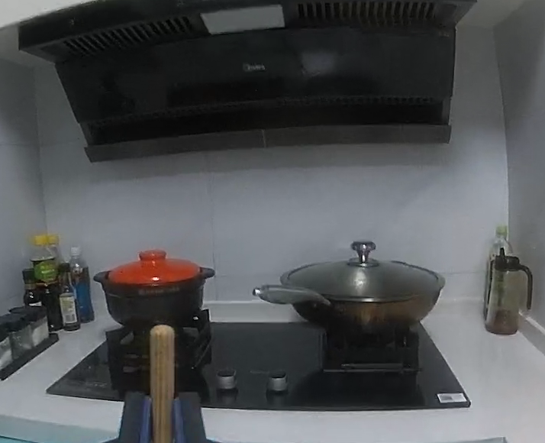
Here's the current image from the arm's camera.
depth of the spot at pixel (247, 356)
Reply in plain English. Somewhere near 922 mm.
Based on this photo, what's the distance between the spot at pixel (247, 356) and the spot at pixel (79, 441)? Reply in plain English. It comes to 387 mm.
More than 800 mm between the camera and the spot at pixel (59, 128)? Yes.
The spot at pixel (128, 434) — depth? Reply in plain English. 102 mm from the camera.
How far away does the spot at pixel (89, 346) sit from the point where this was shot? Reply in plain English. 988 mm.
